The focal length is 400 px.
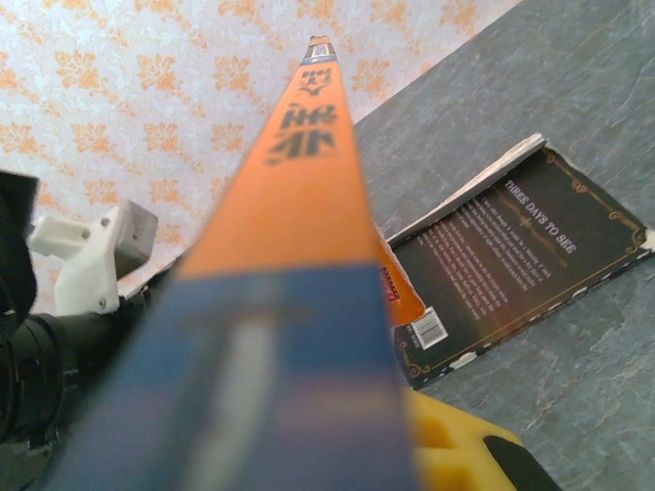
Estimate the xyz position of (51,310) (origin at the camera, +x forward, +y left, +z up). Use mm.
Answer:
(778, 550, -134)

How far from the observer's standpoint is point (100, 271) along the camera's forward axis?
23.2 centimetres

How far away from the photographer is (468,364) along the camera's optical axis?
1.022 ft

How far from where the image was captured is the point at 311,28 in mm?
505

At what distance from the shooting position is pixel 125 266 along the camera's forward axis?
24.9 cm

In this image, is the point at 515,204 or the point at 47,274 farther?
the point at 47,274

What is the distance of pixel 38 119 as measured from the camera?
0.529 metres

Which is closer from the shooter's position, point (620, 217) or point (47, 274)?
point (620, 217)

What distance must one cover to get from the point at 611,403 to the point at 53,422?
0.310 m

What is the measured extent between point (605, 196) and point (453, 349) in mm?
163

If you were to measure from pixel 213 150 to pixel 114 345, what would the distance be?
44.0 centimetres

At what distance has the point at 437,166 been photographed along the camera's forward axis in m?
0.443

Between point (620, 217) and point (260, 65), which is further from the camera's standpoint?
point (260, 65)

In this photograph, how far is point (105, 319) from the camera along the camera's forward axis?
0.716ft

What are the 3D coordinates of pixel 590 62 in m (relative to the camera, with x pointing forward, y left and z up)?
(0.391, -0.255, 0.177)

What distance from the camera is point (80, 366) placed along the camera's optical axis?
0.629ft

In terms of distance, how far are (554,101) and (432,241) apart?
0.190 metres

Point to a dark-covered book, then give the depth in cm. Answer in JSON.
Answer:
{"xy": [516, 266], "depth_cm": 31.6}
